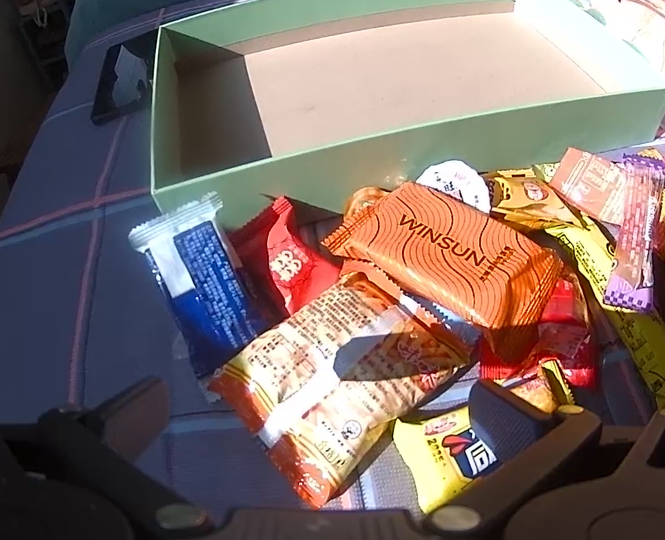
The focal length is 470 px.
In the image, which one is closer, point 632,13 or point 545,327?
point 545,327

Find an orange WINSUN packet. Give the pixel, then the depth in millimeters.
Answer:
[444, 256], 227 millimeters

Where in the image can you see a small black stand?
[112,83]

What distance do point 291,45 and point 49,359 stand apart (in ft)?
1.158

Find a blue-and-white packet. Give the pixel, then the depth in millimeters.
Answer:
(201,285), 231 millimeters

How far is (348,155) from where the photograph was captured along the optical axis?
0.845 feet

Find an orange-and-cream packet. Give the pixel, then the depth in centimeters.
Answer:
(343,386), 20.9 centimeters

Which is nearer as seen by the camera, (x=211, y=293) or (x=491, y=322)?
(x=491, y=322)

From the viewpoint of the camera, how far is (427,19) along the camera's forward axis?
43.7 centimetres

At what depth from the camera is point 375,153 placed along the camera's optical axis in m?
0.260

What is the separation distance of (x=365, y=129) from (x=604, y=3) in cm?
33.4

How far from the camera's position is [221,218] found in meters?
0.268

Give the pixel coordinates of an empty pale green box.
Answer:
[210, 177]

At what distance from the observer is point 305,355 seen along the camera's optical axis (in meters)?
0.218

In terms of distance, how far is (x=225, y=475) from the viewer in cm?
21.3

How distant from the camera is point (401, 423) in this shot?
210 millimetres

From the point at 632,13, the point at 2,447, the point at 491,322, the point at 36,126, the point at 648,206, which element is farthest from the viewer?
the point at 36,126

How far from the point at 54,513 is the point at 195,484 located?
0.177m

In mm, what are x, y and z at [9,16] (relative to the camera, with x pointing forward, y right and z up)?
(1004, -951, 756)

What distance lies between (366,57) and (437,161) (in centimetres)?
17.8

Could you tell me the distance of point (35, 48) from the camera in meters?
1.122

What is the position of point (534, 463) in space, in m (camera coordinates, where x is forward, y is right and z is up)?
(0.074, 0.036, -0.034)
